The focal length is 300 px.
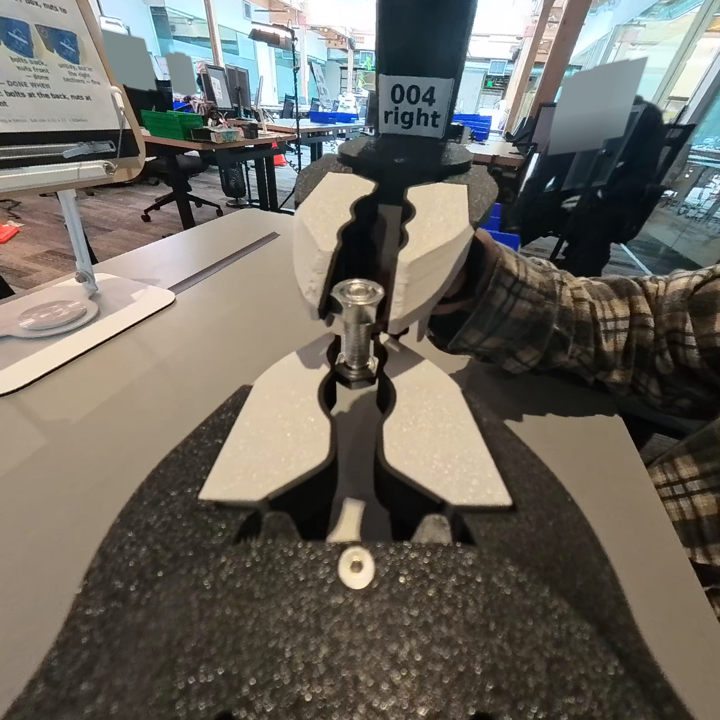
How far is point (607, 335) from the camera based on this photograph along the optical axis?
0.907 ft

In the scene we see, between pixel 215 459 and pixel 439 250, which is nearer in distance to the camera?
pixel 215 459

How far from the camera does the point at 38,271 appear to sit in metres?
1.918

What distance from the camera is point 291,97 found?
4.749m

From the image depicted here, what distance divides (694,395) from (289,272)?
53.3cm

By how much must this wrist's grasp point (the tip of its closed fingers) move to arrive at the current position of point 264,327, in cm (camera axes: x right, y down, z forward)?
(-12.5, -3.3, 25.2)

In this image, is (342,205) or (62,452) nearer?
(342,205)

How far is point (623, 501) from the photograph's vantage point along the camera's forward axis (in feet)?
0.811

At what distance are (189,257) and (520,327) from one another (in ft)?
1.797

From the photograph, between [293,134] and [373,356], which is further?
[293,134]

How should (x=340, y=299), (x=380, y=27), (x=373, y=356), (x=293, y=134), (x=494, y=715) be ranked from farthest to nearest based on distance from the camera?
(x=293, y=134) > (x=380, y=27) > (x=373, y=356) > (x=340, y=299) > (x=494, y=715)

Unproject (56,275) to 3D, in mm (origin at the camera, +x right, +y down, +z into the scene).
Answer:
(-1909, -531, 1898)

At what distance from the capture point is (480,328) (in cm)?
24.2

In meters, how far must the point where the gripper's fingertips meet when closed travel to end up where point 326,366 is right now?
0.043

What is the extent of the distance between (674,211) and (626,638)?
4.167 m

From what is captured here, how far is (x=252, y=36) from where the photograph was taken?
7.620 ft

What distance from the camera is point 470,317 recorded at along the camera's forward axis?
0.764 ft

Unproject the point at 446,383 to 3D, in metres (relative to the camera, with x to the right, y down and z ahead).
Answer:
(0.028, 0.008, 0.098)

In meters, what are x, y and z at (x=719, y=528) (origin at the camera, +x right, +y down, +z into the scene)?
(0.286, 0.135, 0.241)

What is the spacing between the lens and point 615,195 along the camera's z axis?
1.575m

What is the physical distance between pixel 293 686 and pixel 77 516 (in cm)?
25.9

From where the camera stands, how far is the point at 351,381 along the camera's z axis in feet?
0.367

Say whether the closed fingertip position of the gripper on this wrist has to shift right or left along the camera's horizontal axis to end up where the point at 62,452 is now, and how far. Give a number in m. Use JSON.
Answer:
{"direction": "left", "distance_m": 0.237}

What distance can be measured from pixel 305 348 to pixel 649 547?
0.294m

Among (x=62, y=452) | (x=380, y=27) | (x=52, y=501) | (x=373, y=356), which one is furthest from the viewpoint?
(x=62, y=452)

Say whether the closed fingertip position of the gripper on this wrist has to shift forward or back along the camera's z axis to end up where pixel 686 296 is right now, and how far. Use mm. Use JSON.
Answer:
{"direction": "forward", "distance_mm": 115}

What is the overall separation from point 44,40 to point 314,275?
424 mm
